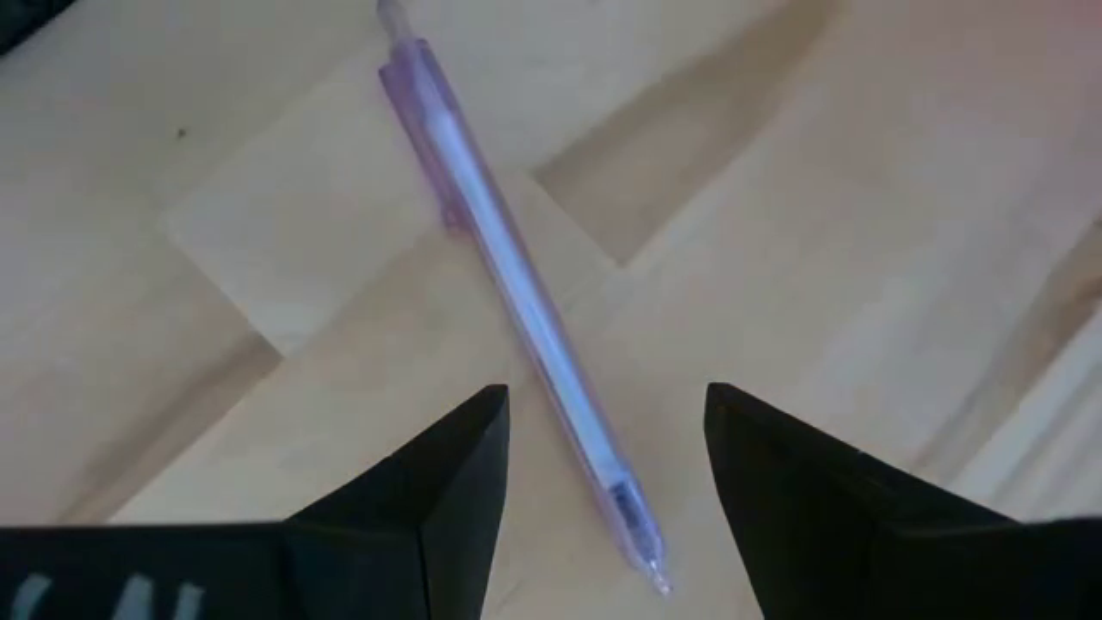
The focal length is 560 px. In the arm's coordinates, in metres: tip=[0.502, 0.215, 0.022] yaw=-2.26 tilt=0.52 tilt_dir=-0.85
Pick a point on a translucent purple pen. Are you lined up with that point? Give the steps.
Translucent purple pen: pixel (519, 319)
Where the gripper would land: (601, 405)
Offset right in the picture ≈ -0.019 m
Offset up in the picture ≈ 0.020 m
Picture right, in the arm's axes = (cos(yaw), sin(yaw)) = (cos(-2.26), sin(-2.26)) = (-0.636, -0.772)
Picture up, in the arm's axes = (-sin(yaw), cos(yaw)) = (0.772, -0.636)
Move = offset right × picture right + offset up × picture up = -0.019 × (-0.636, -0.772) + 0.020 × (0.772, -0.636) = (0.028, 0.002) m
Goal = tip + move = (0.502, 0.215) + (0.028, 0.002) = (0.530, 0.217) m
Length of the move = √(0.028² + 0.002²) = 0.028 m
Lined up (within 0.02 m)? 0.028 ≥ 0.02, so no
